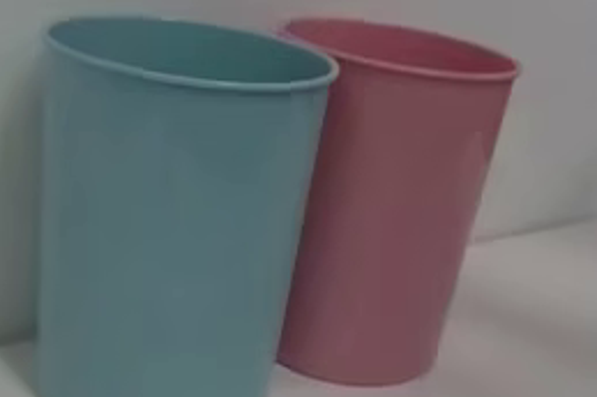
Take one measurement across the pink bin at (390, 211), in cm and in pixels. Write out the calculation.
True size ≈ 25.6 cm
Opposite edges: (343, 383), (403, 28)
Apparent size = √((403 − 343)² + (383 − 28)²) = 360 px
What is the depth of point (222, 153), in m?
0.435
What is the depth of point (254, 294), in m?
0.486
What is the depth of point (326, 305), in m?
0.580
